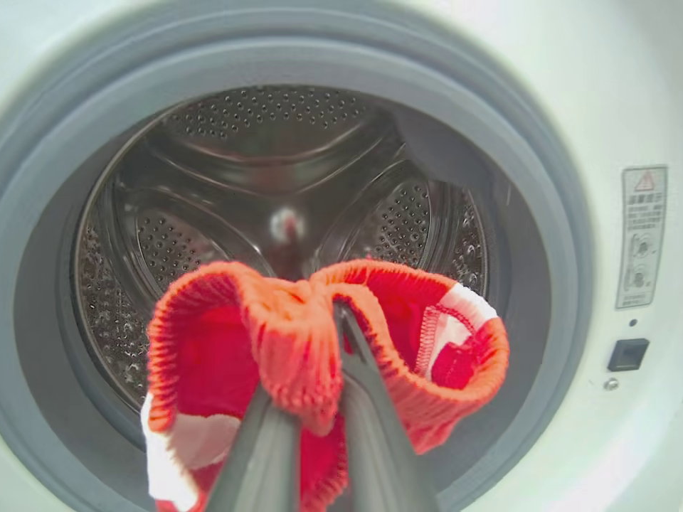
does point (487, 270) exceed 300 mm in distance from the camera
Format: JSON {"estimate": false}
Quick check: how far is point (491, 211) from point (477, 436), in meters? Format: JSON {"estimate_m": 0.143}
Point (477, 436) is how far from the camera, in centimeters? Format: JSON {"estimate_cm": 22.1}
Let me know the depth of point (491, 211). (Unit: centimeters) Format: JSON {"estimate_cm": 19.1}
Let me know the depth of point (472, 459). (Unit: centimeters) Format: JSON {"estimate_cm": 22.4}
